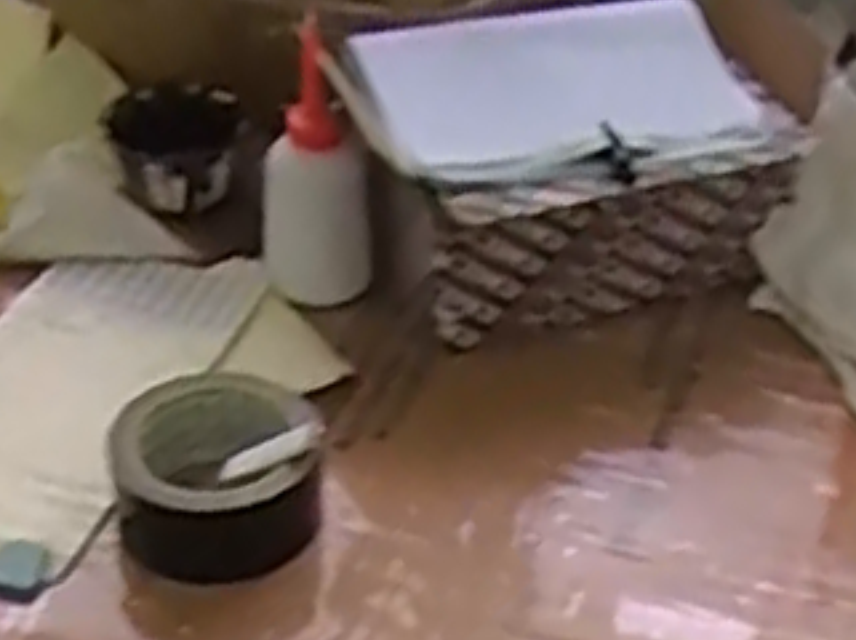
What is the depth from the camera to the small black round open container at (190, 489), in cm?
72.5
